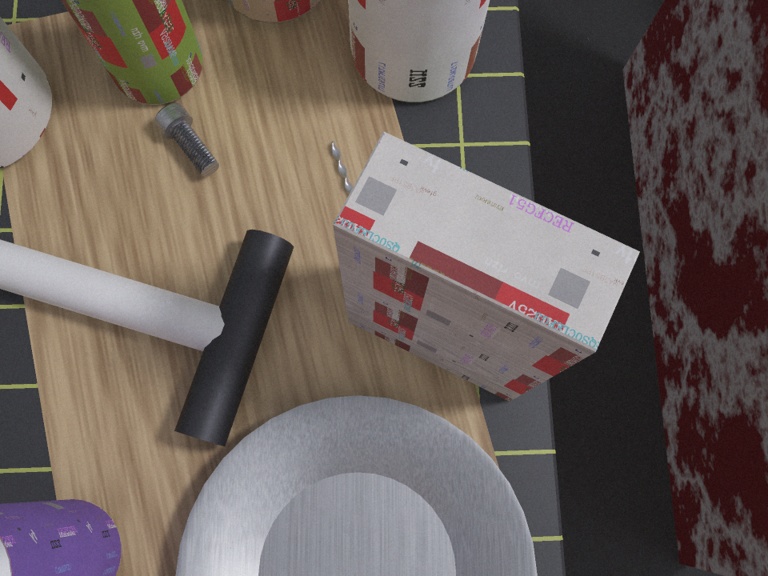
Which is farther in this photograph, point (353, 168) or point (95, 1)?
point (353, 168)

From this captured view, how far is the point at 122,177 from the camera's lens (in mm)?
451

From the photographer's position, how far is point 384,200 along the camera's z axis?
27.0 cm

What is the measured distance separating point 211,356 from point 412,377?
4.16 inches

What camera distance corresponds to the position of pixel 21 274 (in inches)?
16.19

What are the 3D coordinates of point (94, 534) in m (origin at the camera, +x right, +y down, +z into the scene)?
(-0.133, 0.114, 0.369)

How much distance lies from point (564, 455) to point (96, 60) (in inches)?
37.31

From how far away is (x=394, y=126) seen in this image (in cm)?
46.0

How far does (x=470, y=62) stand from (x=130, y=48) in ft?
0.593

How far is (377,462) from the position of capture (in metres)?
0.410

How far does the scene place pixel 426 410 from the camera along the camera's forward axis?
1.328 ft

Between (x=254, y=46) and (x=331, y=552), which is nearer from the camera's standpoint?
(x=331, y=552)

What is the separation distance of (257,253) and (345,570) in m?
0.166

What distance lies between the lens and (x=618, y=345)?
1252 mm

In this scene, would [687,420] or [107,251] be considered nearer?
[107,251]

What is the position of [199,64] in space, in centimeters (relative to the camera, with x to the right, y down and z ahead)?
(-10.5, -12.8, 45.7)

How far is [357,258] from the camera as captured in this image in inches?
11.58
